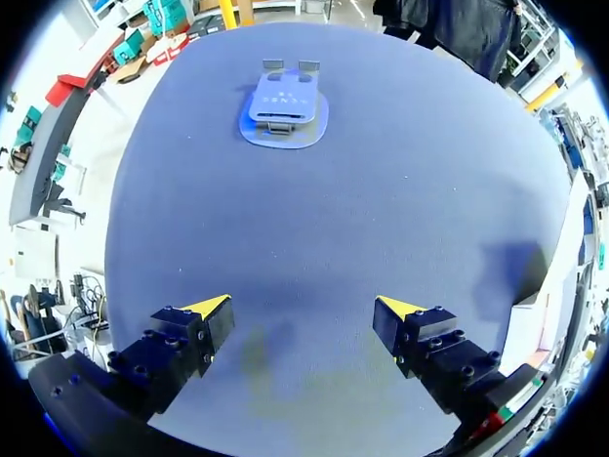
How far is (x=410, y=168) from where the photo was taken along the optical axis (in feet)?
0.56

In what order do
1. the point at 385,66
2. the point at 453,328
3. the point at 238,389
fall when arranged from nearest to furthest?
1. the point at 453,328
2. the point at 238,389
3. the point at 385,66

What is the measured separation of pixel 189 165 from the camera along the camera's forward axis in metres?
0.16

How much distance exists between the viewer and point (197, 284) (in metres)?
0.15

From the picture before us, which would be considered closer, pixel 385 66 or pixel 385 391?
pixel 385 391

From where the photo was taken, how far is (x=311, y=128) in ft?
0.57

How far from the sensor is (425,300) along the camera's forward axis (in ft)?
0.50

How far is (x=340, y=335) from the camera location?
0.481 ft

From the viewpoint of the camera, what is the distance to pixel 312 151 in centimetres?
16.9

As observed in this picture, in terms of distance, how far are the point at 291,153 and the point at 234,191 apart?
58 millimetres

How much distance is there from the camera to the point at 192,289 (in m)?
0.15

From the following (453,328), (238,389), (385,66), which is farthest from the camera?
(385,66)

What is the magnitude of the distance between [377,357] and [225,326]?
0.13 metres

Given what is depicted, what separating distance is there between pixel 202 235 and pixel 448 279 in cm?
22.3

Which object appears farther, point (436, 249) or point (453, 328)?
point (436, 249)

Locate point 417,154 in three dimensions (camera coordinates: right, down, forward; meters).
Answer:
(0.112, -0.073, 0.174)

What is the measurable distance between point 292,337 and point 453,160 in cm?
23.8

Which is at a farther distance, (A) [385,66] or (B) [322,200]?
(A) [385,66]

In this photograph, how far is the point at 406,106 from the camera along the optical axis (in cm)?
18.4

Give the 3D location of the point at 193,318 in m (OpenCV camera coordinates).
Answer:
(-0.046, 0.038, 0.071)

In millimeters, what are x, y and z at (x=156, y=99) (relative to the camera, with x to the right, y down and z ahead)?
(-193, -168, 176)

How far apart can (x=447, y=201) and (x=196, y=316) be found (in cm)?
21.9

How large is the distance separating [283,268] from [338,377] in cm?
10.8
